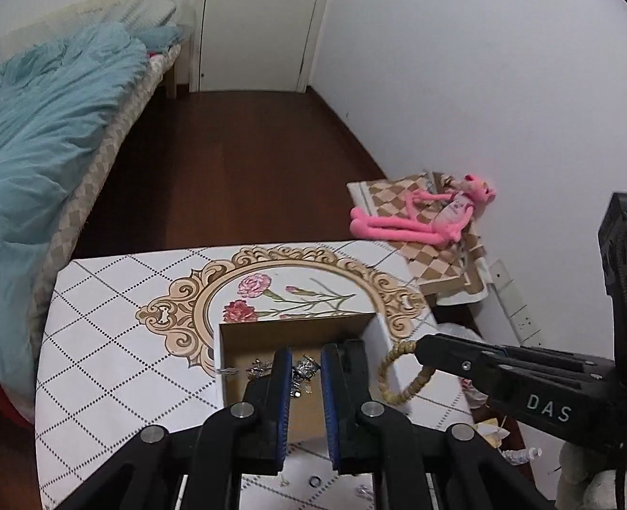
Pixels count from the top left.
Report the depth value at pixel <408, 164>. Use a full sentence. The camera sees pixel <408, 164> at a depth of 1.186 meters.
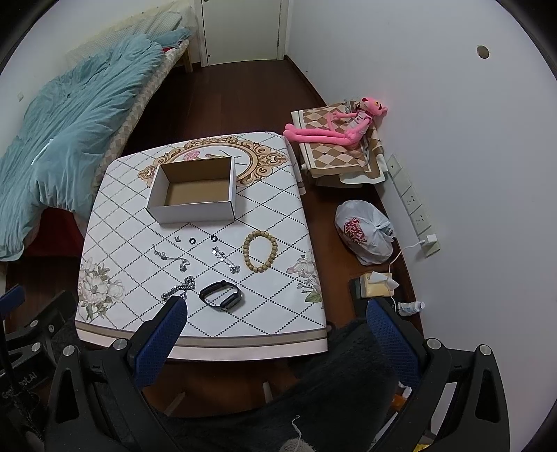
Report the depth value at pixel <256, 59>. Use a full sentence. The camera sees pixel <256, 59> at a depth of 1.819 meters.
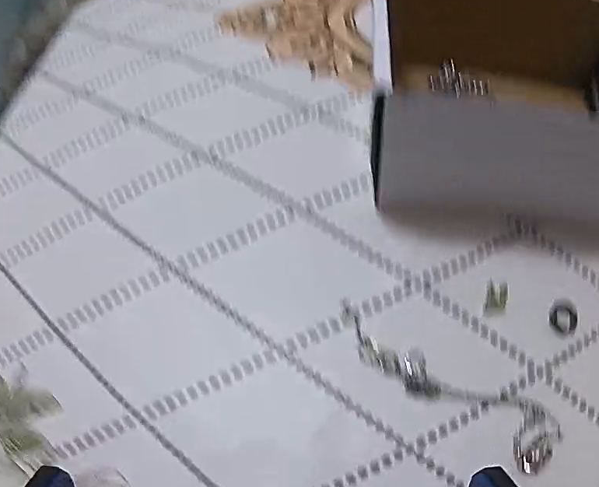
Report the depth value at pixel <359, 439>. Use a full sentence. The camera sees pixel <359, 439> at a depth of 0.163 meters.
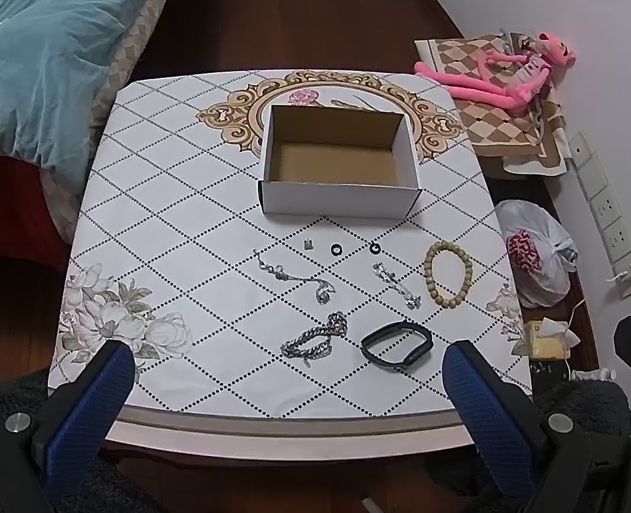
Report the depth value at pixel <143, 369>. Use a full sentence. The camera sees pixel <143, 369> at a depth of 0.364 meters.
